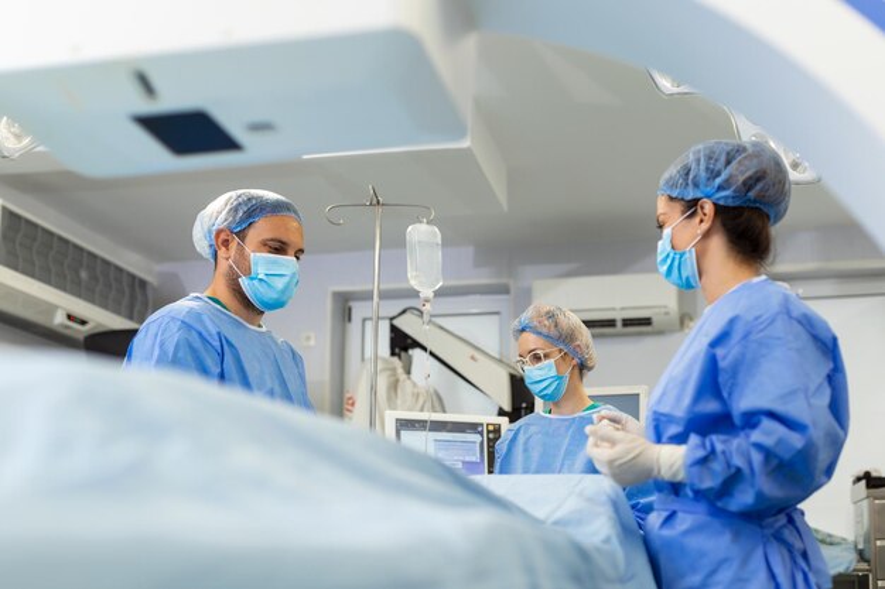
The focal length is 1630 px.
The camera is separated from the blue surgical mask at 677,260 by 314 cm.
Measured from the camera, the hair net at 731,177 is 307 cm away.
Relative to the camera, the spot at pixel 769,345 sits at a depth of 281 cm.
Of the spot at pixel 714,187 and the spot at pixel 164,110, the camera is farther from the spot at pixel 714,187.
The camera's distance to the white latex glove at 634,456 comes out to 287 cm.
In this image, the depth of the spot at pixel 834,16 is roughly 237 cm.
